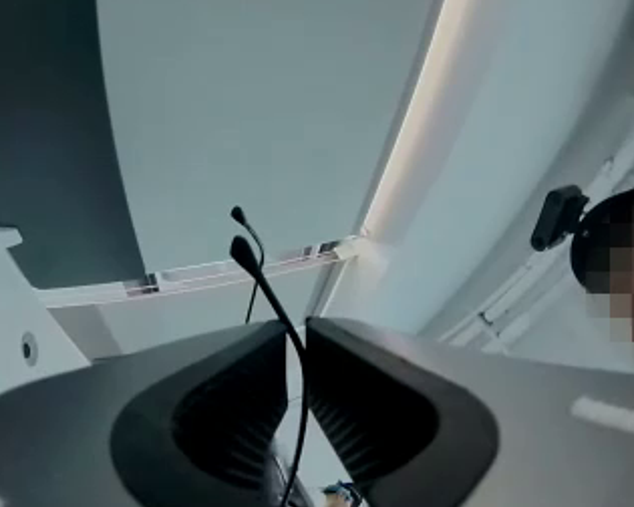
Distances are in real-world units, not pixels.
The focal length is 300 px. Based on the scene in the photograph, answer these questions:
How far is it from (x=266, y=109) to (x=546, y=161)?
1460 millimetres

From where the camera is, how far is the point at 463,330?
2307 millimetres

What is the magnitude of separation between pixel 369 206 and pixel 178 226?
682 mm

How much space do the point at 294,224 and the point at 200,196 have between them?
357 millimetres

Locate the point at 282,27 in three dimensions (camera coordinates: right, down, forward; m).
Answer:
(-0.068, -0.461, 0.507)

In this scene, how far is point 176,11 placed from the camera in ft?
1.311

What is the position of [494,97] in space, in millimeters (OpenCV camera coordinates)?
(534, -434, 746)

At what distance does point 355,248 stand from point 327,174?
0.526 meters

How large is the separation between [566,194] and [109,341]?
1.501 metres

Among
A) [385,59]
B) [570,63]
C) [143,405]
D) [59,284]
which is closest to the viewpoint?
[143,405]

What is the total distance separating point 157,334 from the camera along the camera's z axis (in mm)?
1263

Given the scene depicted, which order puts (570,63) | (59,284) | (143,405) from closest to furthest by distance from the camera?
(143,405) → (59,284) → (570,63)

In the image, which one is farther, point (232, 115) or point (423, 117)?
point (423, 117)

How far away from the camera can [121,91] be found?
0.474m

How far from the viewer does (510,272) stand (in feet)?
6.081

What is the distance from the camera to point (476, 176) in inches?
40.03

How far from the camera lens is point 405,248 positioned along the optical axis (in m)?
1.157

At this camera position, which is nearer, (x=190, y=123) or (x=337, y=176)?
(x=190, y=123)

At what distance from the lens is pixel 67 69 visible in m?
0.270

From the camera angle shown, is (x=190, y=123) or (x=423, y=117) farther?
(x=423, y=117)

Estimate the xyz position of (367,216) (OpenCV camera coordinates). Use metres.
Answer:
(0.199, -0.143, 1.185)

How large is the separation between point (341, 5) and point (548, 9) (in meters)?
0.649

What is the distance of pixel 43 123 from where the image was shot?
306 millimetres
